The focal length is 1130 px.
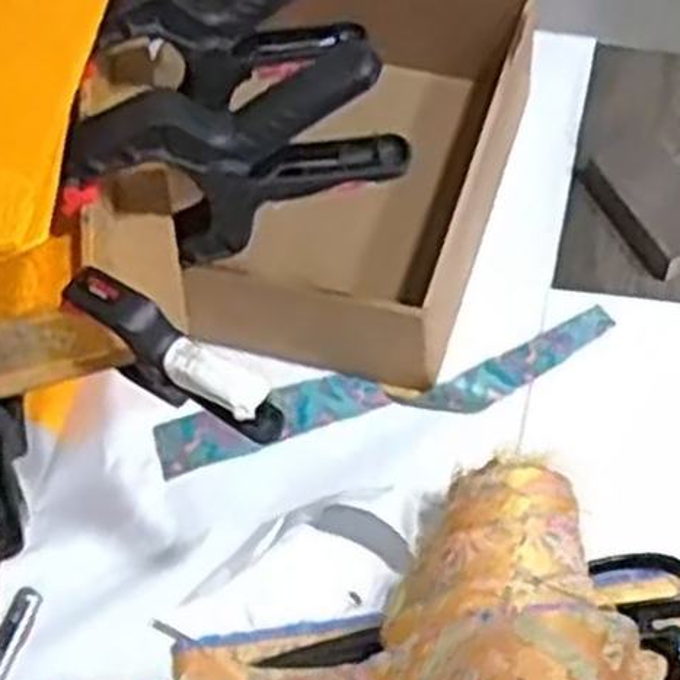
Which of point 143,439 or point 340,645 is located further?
point 143,439

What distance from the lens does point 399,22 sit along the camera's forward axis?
77.6 centimetres

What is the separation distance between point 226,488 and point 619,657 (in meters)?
0.266

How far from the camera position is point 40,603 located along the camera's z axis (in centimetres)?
66.0

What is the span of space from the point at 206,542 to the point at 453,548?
17.4cm

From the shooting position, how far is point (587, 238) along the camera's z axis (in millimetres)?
731

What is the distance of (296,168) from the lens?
1.880 ft

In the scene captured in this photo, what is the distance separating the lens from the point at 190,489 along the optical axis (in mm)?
688

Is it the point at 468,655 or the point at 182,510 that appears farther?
the point at 182,510

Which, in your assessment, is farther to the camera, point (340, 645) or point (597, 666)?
point (340, 645)

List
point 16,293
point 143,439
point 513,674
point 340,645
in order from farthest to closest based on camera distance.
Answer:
point 143,439
point 340,645
point 16,293
point 513,674

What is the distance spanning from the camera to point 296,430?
0.703m

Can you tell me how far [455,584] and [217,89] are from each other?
0.298 metres

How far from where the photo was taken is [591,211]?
2.413 feet

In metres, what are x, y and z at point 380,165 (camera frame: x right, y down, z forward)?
(0.021, -0.088, 0.580)

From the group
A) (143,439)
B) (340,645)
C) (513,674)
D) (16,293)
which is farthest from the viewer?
(143,439)

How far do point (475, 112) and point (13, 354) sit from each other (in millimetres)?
371

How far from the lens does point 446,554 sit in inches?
22.38

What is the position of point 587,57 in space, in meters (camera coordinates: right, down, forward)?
(0.178, -0.202, 0.823)

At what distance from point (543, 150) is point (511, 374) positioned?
10.18 inches

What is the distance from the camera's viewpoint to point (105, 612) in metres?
0.652

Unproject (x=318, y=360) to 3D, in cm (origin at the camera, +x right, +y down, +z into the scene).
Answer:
(-1.3, 1.3, 71.2)

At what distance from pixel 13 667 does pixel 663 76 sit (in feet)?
1.880
